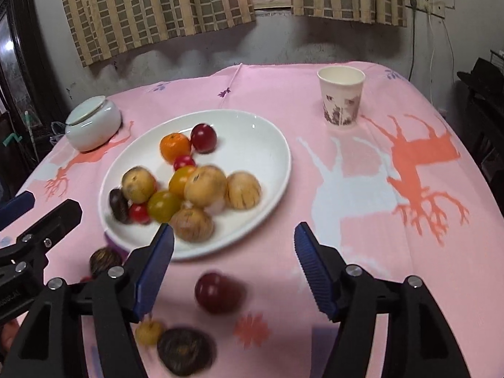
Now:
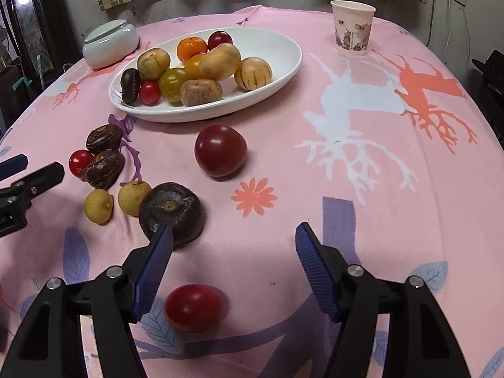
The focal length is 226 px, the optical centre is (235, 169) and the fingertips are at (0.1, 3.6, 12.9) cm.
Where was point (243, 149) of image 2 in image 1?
[238, 293]
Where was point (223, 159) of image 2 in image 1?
[221, 304]
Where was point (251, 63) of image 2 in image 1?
[238, 183]
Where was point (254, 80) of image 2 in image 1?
[243, 203]
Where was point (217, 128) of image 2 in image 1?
[211, 278]
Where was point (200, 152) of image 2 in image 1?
[199, 298]
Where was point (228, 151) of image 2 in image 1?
[223, 299]
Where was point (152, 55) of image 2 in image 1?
[135, 178]
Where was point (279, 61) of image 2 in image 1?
[266, 161]
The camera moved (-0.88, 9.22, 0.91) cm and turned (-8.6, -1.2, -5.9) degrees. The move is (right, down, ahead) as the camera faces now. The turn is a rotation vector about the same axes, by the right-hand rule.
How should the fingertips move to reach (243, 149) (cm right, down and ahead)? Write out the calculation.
Match in image 1: (238, 293)
Lens distortion: too large to triangulate
Depth ≈ 16.7 cm
Right of the camera = (x - centre x) * depth / focal length = (243 - 235) * 16.7 / 226 = 0.6 cm
Down from the camera = (y - centre y) * depth / focal length = (149 - 169) * 16.7 / 226 = -1.5 cm
From the fingertips = (right, down, depth) - fingertips = (0.6, -1.5, 16.7) - (0.1, 3.6, 12.9) = (0.5, -5.1, 3.8) cm
If I closed now, would that point be between the fingertips? no
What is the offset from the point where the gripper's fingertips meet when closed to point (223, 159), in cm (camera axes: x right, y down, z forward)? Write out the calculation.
Match in image 1: (221, 304)
Lens distortion: too large to triangulate
Depth ≈ 16.1 cm
Right of the camera = (x - centre x) * depth / focal length = (223 - 235) * 16.1 / 226 = -0.9 cm
Down from the camera = (y - centre y) * depth / focal length = (159 - 169) * 16.1 / 226 = -0.7 cm
From the fingertips = (right, down, depth) - fingertips = (-0.9, -0.7, 16.1) - (0.1, 3.6, 12.9) = (-1.0, -4.3, 3.2) cm
If I closed now, would that point be between the fingertips? no
